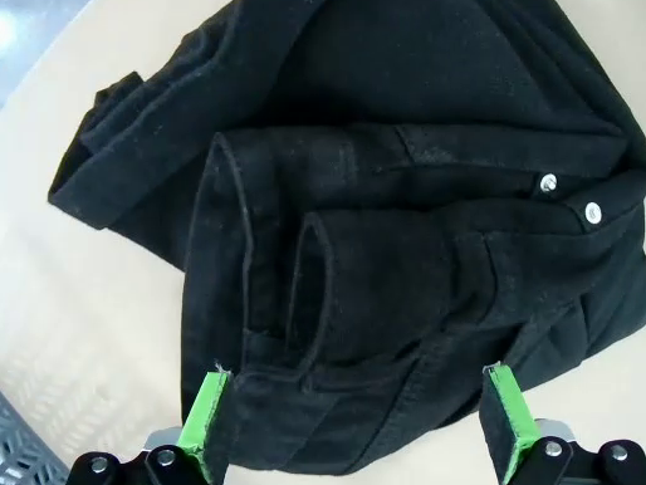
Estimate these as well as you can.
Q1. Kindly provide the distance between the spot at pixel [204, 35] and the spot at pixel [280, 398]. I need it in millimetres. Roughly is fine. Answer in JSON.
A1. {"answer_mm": 135}

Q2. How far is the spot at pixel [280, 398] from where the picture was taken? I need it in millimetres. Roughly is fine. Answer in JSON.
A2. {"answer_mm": 168}

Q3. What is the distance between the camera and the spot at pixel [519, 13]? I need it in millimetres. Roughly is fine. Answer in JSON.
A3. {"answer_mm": 154}

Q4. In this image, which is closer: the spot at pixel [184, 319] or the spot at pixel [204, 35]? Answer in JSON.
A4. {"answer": "spot at pixel [204, 35]"}

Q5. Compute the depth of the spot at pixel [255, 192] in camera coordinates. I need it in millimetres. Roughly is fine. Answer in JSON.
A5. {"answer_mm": 144}

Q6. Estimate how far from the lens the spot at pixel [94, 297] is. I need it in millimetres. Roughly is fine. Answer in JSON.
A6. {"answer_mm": 261}

